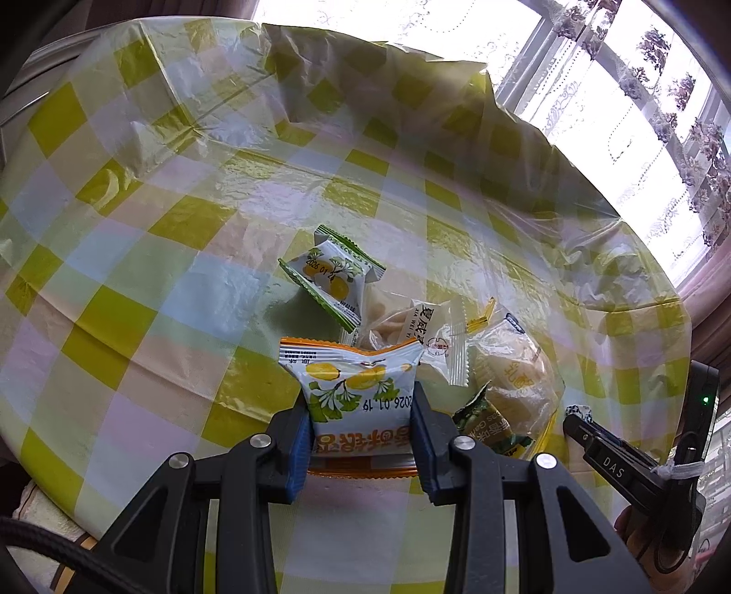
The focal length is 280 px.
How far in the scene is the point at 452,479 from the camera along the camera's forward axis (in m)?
0.07

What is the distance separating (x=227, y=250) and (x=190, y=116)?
21.8 cm

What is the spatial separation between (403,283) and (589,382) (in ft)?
0.87

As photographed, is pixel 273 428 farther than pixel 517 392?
No

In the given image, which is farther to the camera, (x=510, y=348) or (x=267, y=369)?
(x=510, y=348)

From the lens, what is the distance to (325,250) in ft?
0.55

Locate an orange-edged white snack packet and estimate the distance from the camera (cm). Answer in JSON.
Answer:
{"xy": [358, 392], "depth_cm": 9.9}

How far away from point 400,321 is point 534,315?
0.666ft

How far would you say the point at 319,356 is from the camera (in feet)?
0.35

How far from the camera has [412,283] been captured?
0.23 m

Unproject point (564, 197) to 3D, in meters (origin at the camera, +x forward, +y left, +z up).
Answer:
(0.412, -0.399, 0.233)

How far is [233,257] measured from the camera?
0.18 metres

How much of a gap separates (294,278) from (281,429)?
9.4 centimetres

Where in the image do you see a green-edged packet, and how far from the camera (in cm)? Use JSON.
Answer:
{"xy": [331, 278], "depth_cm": 16.5}

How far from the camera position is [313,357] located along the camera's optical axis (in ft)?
0.35

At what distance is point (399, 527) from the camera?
11.9cm

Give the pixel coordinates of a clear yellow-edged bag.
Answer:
(516, 379)

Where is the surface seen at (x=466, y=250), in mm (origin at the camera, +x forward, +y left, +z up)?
(291, -117, 72)

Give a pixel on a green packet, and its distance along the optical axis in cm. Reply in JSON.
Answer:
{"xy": [489, 427], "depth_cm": 13.7}

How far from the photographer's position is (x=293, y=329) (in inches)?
6.55

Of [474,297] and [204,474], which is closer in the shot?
[204,474]
